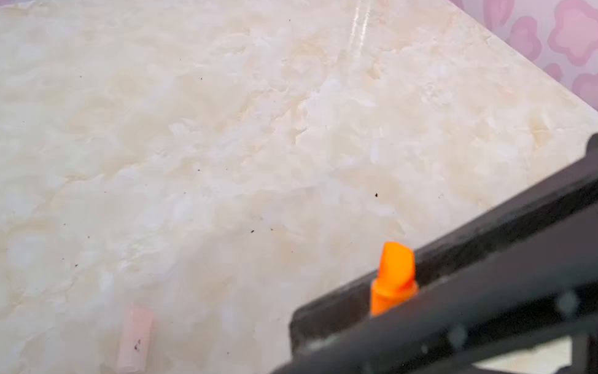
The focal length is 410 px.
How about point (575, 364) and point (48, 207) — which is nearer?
point (575, 364)

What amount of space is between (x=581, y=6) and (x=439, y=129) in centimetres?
30.8

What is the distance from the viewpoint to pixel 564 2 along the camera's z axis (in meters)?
0.538

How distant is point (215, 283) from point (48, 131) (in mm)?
187

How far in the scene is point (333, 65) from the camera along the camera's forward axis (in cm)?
48.3

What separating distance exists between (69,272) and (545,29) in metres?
0.641

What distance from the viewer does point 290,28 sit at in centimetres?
51.5

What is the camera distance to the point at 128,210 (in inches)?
13.38

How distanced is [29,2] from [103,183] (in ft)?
0.786

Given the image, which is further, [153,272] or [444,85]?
[444,85]

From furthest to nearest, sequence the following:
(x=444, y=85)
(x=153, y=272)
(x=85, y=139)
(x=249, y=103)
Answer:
1. (x=444, y=85)
2. (x=249, y=103)
3. (x=85, y=139)
4. (x=153, y=272)

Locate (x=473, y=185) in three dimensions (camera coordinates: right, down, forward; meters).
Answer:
(0.176, -0.001, 0.388)

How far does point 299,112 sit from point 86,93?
0.183 meters

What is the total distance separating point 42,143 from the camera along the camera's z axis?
37.2 centimetres

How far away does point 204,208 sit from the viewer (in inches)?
13.63

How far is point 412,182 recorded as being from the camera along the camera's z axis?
0.384 m

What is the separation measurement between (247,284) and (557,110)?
43.8cm

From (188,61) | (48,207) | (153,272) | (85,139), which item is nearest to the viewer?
(153,272)

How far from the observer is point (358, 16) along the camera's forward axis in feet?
1.823

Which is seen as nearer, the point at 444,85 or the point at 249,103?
the point at 249,103

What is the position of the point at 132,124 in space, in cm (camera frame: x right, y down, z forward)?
(-13.6, -4.8, 39.4)

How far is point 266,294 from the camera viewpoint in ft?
0.996

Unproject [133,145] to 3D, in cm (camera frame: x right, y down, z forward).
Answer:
(-13.0, -3.0, 38.0)
